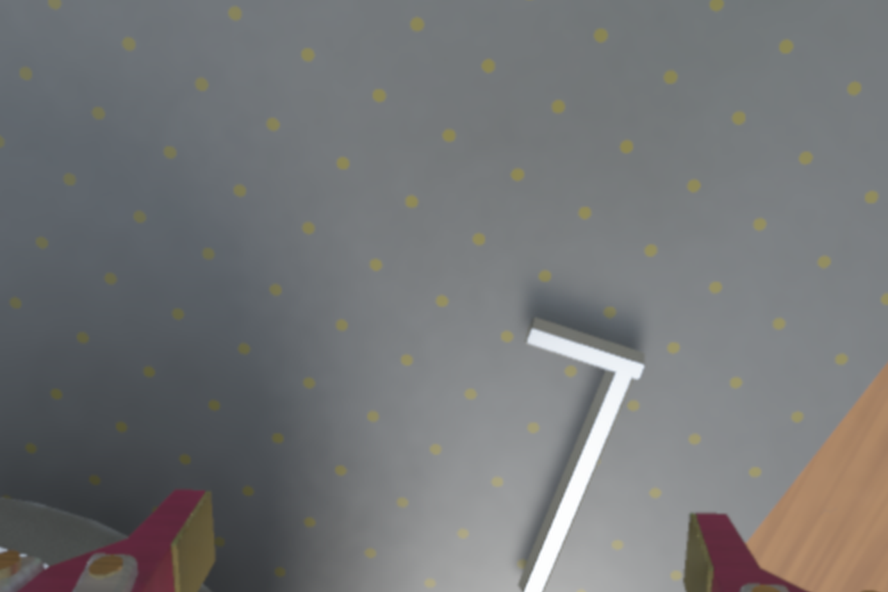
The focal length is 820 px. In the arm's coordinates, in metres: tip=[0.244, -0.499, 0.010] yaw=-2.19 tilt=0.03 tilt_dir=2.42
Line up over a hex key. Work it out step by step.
Hex key: pixel (587, 443)
Going straight down, the gripper lands at: (471, 376)
Error right in the image ≈ 0.029 m
Error up in the image ≈ -0.014 m
Image right, in the arm's axes = (cos(yaw), sin(yaw)) = (cos(-2.19), sin(-2.19)) = (-0.580, -0.814)
Image up, in the arm's axes = (-sin(yaw), cos(yaw)) = (0.814, -0.580)
Move = error right × image right + error up × image up = 0.029 × (-0.580, -0.814) + (-0.014) × (0.814, -0.580) = (-0.028, -0.015) m
New position = tip + move = (0.244, -0.499) + (-0.028, -0.015) = (0.216, -0.514) m
Distance to move = √((-0.028)² + (-0.015)²) = 0.032 m
Lined up to begin with (within 0.02 m)? 0.032 ≥ 0.02, so no
